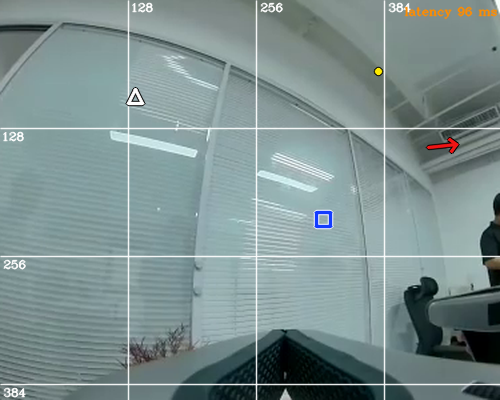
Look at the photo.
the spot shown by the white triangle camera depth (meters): 0.86
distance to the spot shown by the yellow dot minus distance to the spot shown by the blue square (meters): 1.03
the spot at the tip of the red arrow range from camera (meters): 2.01
